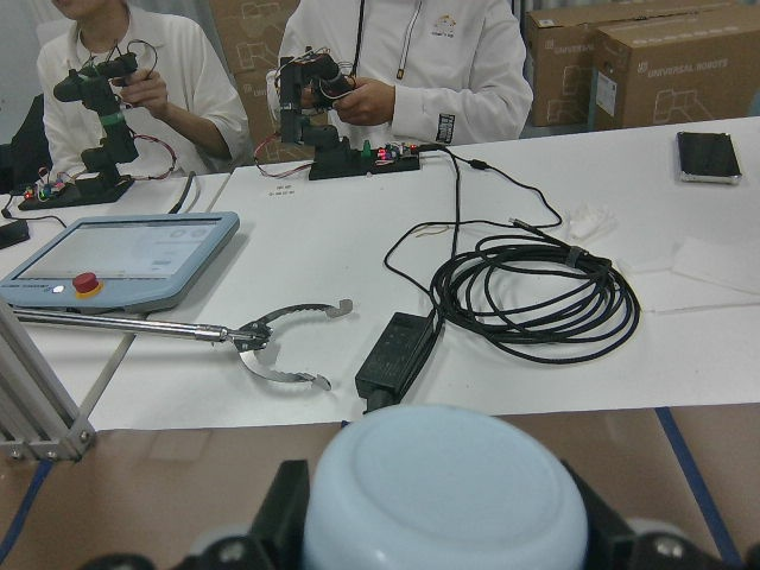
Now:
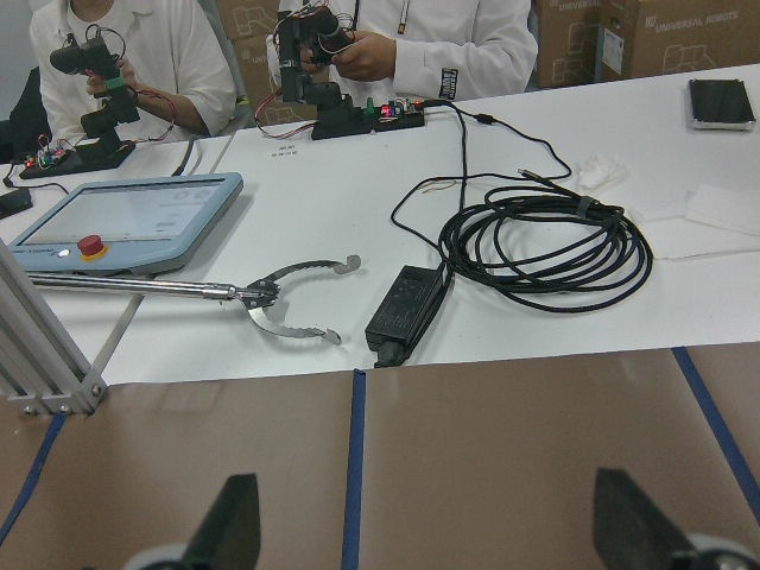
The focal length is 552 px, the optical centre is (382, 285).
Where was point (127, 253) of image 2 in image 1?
[121, 291]
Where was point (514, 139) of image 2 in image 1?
[507, 186]
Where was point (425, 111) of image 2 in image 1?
[421, 154]
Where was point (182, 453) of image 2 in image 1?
[167, 504]
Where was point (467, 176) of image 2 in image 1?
[459, 222]
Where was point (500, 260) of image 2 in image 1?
[490, 309]
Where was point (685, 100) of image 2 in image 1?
[674, 152]
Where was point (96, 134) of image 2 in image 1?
[96, 169]
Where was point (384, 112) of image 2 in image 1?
[380, 155]
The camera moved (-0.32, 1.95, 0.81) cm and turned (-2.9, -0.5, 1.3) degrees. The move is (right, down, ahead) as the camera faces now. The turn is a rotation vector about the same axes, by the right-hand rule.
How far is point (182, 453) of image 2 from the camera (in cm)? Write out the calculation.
In image 1: (167, 504)
Lens distortion: small
Without the rotation = (167, 504) rotated by (2.9, 0.5, -1.3) degrees = (181, 476)
Shift in y = 476 - 453 = 23 px
Pixels from centre = 476 - 285 = 191 px
Depth = (focal length * move down - pixels from centre * move ahead) / shift = (552 * 1.95 - 191 * 0.81) / 23 = (1076.4 - 154.71) / 23 = 921.69 / 23 = 40.1 cm
